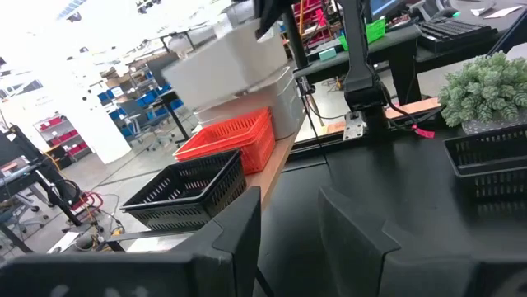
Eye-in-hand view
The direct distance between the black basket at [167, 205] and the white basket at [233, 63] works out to 0.229 m.
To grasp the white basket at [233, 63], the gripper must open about 0.085 m.
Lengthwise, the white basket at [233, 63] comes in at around 0.215 m.
